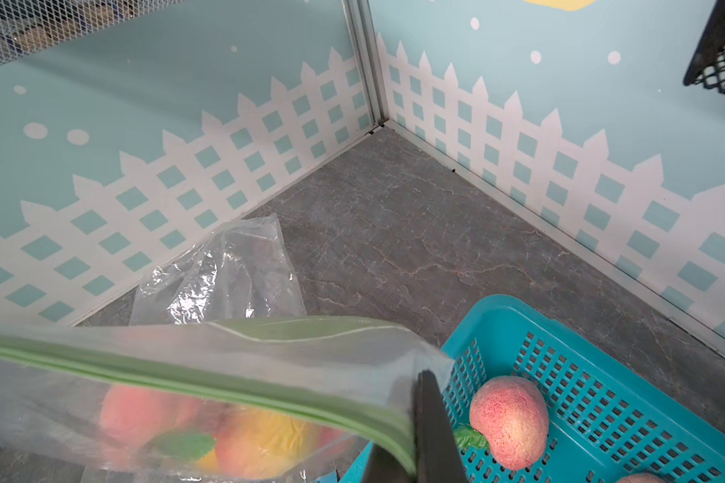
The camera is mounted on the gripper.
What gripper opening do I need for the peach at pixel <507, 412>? About 6.3 centimetres.
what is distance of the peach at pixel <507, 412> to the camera About 30.4 centimetres.
